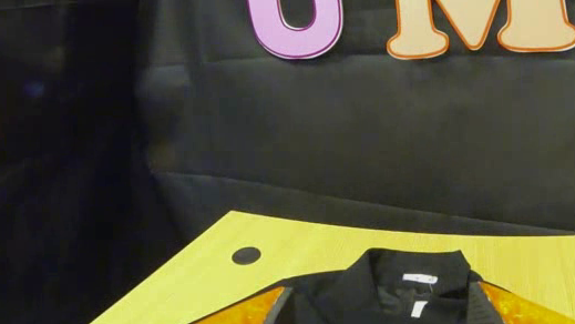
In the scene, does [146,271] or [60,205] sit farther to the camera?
[146,271]

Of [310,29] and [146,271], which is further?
[146,271]

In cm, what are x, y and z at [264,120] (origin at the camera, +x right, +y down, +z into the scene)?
(-5.5, -11.0, 84.5)

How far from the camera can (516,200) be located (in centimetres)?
58.2

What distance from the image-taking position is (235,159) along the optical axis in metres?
0.94

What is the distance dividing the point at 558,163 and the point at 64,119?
1122 mm

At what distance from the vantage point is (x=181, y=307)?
0.49m

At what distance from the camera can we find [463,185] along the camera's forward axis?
2.090 ft

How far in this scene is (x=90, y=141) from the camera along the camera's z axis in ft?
2.95

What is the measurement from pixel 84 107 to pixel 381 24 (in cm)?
78.7

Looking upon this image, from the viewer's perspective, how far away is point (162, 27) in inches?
34.85

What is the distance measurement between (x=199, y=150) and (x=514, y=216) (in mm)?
799

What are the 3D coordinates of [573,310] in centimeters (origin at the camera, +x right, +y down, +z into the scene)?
(34.9, 22.3, 32.1)

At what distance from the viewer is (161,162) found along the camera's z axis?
1.09 metres

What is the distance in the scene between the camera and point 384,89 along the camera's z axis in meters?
0.66

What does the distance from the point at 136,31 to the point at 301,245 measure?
82.5 centimetres

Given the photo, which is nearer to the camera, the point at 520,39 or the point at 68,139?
the point at 520,39
